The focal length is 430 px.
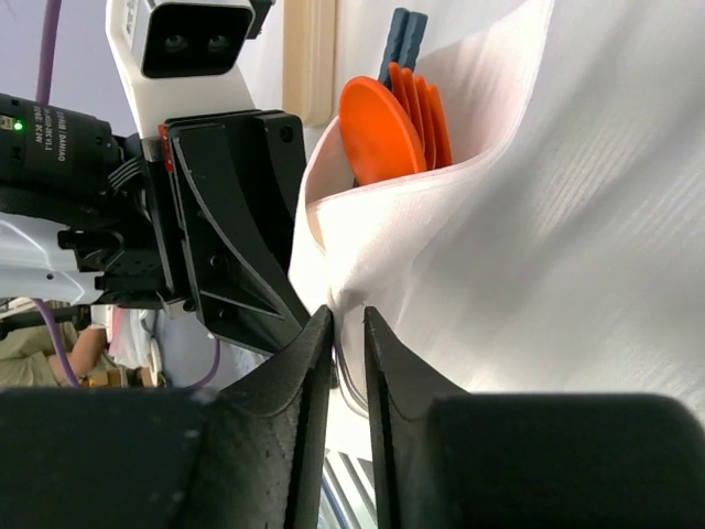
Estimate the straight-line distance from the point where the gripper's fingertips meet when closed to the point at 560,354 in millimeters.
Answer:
102

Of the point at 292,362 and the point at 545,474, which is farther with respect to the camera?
the point at 292,362

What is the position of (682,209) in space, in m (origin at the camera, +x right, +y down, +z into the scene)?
(0.114, -0.019, 0.148)

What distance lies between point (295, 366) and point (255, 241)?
0.335 feet

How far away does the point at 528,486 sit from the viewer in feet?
0.095

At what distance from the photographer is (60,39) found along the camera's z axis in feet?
1.819

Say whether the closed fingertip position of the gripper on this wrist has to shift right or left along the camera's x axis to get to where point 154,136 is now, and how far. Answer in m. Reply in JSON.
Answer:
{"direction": "left", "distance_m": 0.085}

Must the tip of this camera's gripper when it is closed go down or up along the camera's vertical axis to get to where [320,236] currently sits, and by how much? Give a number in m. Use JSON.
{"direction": "up", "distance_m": 0.027}

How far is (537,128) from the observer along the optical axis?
191 mm

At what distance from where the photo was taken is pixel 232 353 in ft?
1.738

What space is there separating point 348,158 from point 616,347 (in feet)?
0.422

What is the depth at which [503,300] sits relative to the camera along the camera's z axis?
0.689 ft

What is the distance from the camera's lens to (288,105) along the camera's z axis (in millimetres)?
338

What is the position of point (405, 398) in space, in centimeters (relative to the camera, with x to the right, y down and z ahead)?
(0.9, 2.3, 7.3)

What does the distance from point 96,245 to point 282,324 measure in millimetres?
164

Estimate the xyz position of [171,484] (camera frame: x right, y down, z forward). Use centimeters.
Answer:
(-1.2, 1.5, 2.9)

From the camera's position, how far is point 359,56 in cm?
29.6

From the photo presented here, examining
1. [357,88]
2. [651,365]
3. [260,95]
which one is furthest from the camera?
[260,95]

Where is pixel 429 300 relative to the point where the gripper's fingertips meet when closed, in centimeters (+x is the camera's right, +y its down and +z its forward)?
(4.7, 0.3, 10.3)

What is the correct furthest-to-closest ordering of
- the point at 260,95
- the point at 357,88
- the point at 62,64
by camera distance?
1. the point at 62,64
2. the point at 260,95
3. the point at 357,88

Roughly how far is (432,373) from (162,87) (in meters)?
0.168

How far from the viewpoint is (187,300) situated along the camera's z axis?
22.0 cm

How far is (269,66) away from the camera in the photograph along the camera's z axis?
416 millimetres

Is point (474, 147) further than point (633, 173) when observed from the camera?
No

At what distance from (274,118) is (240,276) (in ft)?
0.244

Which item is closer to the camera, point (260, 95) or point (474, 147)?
point (474, 147)

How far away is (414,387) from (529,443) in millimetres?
50
